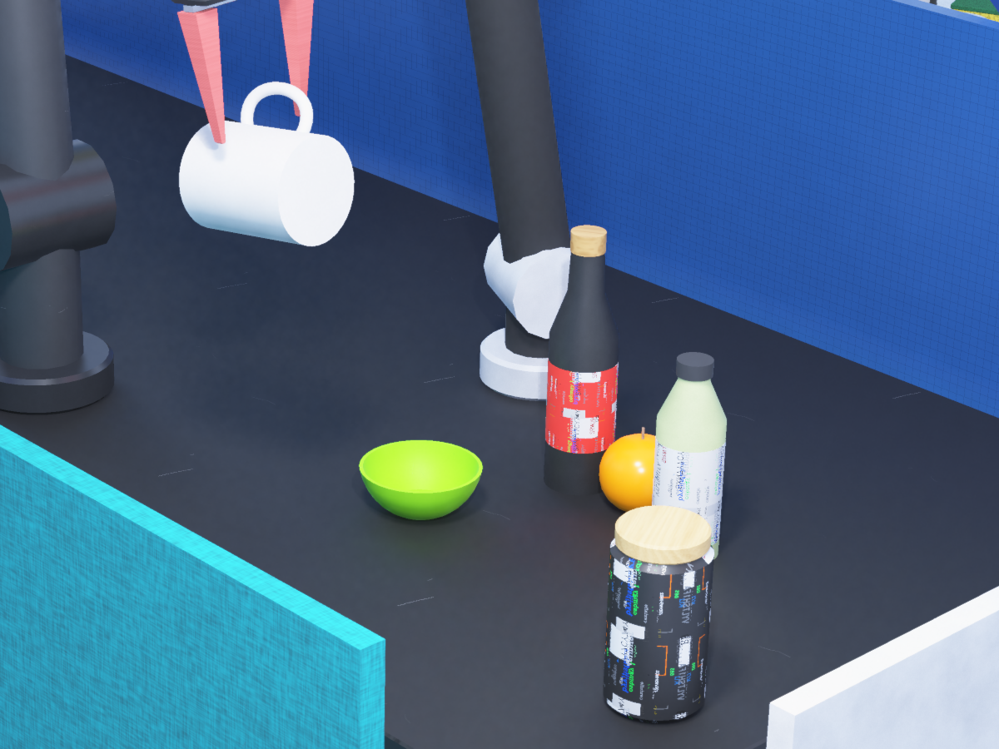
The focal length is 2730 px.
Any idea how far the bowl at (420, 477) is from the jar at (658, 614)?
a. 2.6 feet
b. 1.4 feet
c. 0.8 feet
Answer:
b
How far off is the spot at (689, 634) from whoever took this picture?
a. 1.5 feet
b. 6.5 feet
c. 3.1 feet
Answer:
b
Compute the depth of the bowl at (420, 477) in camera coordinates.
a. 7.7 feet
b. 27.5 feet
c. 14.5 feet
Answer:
a
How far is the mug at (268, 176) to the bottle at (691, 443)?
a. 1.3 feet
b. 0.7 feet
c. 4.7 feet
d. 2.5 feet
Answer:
a
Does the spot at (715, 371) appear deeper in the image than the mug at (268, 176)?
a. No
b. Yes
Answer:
b
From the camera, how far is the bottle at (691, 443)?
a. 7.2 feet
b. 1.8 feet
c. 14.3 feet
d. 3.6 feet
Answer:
a
